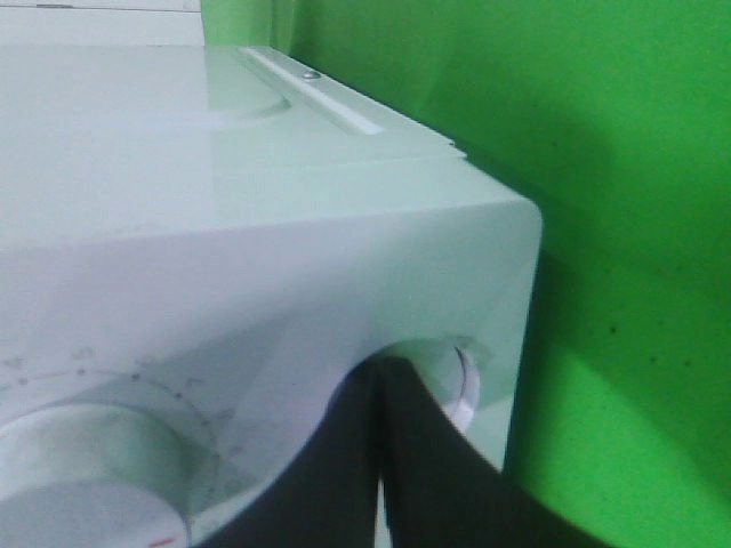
If you measured from the camera, would point (506, 101) or point (195, 354) be closer? Return JSON.
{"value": "point (195, 354)"}
Is point (233, 436) less than 5 cm from the camera? Return JSON.
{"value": false}
From the camera, how far is point (691, 387) (cm)? Return JSON.
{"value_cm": 10.7}
Can you measure point (110, 445) to point (691, 387) (cm)? Return JSON.
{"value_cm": 10.2}
Based on this photo, what's the distance between point (506, 101) and point (484, 155) (cm)? Return JSON.
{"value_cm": 1.6}
